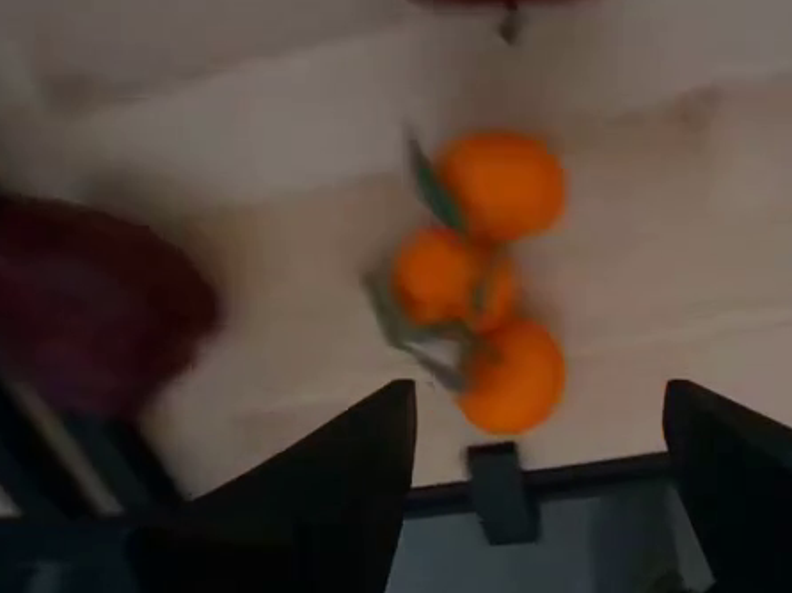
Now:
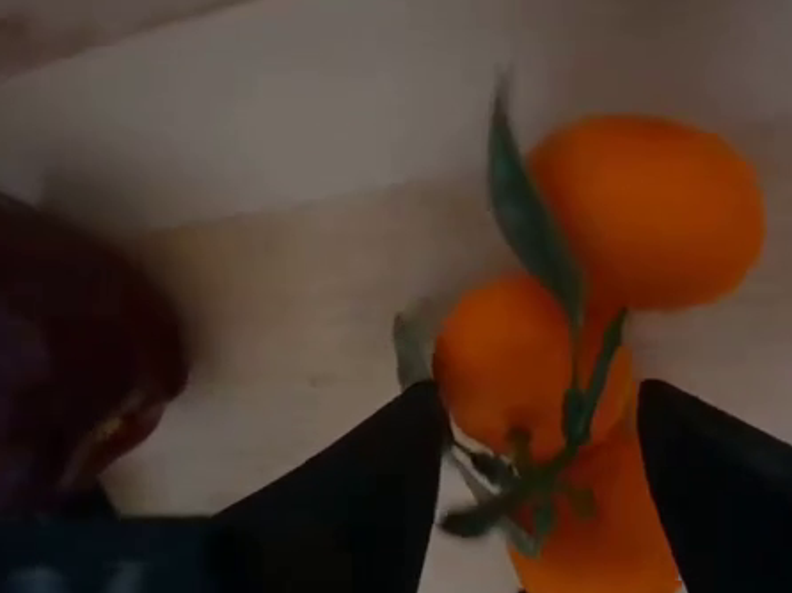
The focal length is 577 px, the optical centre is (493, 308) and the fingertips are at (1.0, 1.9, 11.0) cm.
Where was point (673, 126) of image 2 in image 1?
[513, 137]
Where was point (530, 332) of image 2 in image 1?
[450, 260]
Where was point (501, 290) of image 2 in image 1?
[429, 237]
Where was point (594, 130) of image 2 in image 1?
[469, 145]
